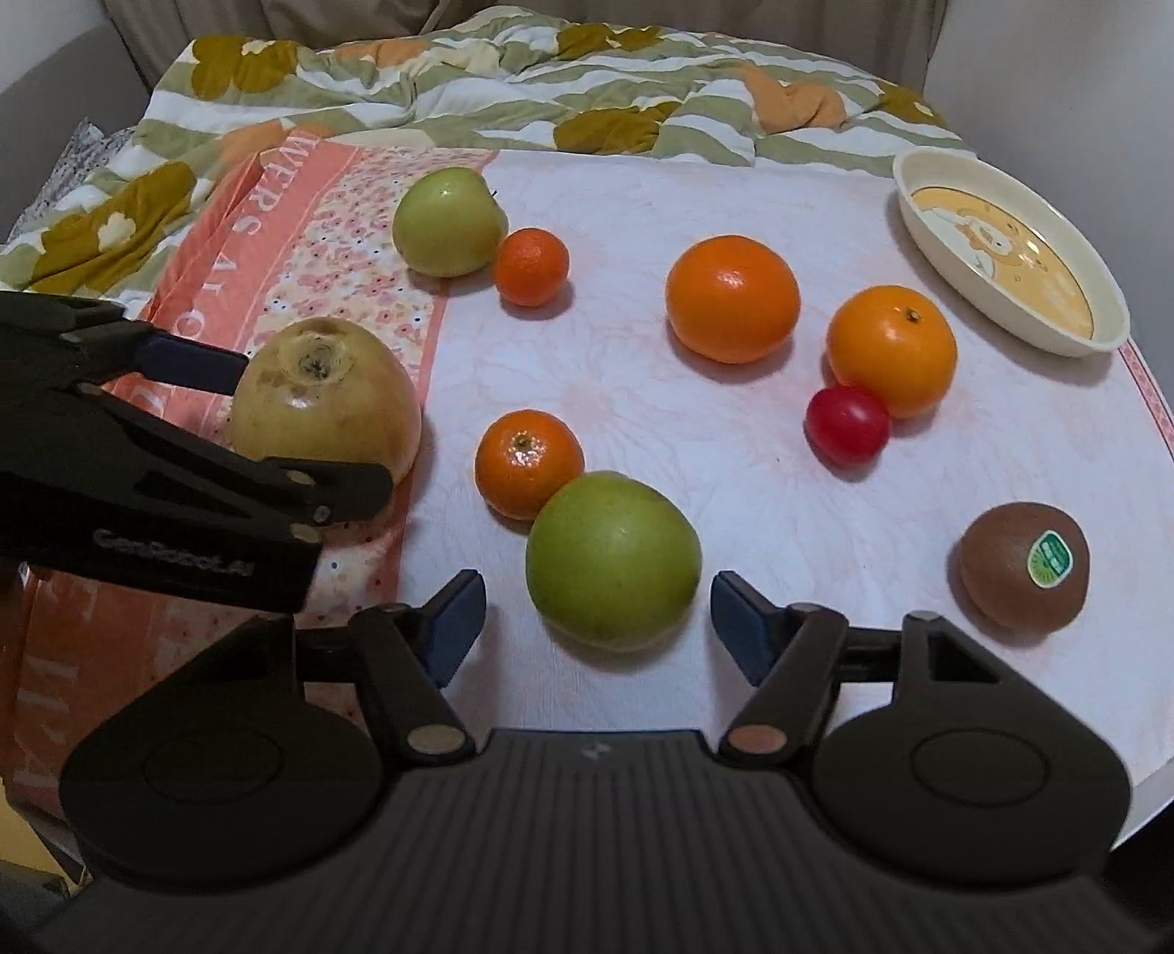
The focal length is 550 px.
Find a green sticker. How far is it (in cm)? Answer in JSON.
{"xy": [1049, 558], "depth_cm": 14.1}
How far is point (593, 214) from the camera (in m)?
0.286
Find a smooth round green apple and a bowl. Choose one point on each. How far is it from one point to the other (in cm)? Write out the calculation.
Smooth round green apple: pixel (613, 558), depth ≈ 13.8 cm
Bowl: pixel (1021, 263), depth ≈ 28.2 cm
Offset in the image plane ≈ 33.7 cm
Depth offset = 28.2 − 13.8 = 14.4 cm
Distance = √(offset in the image plane² + depth offset²) = √(33.7² + 14.4²) = 36.6 cm
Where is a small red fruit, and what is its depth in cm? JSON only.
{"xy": [850, 425], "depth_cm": 19.0}
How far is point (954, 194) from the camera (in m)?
0.312
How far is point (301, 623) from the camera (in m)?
0.172
